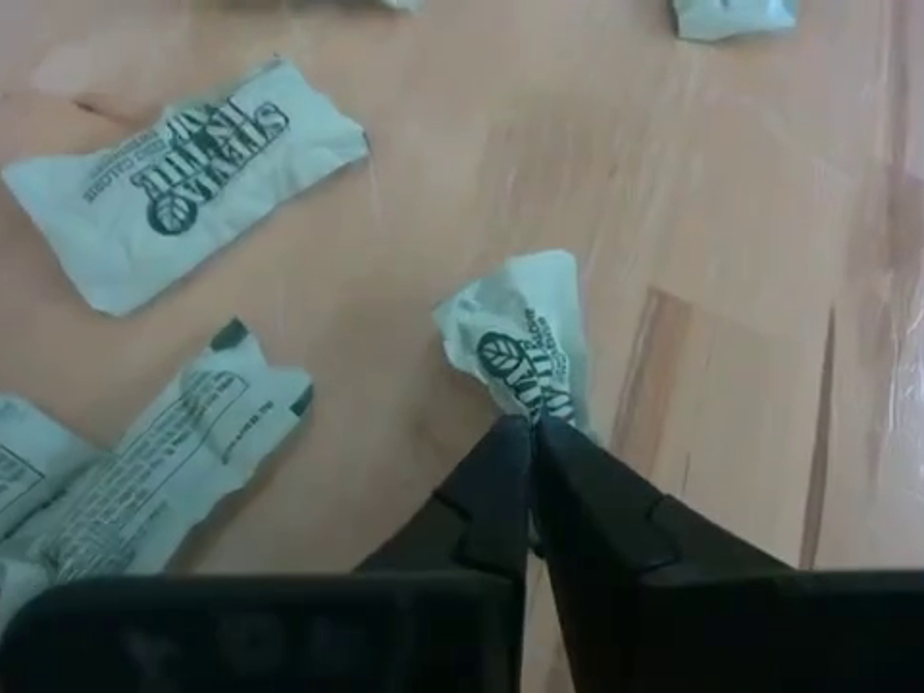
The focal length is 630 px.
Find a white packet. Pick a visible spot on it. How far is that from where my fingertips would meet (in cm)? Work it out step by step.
Where the fingertips would meet: at (544, 451), depth ~ 10.9 cm
White packet: at (139, 205), depth ~ 10.9 cm
Ahead = object depth - fingertip depth = 10.9 - 10.9 = 0.0 cm
Right of the fingertips ~ -7.1 cm
Down from the fingertips ~ -4.3 cm
Distance = sqrt(ahead**2 + right**2 + down**2) = sqrt(0.0**2 + (-7.1)**2 + (-4.3)**2) = 8.3 cm
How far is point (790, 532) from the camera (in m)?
0.12
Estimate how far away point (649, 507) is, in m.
0.07
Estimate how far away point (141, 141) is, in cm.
11.3
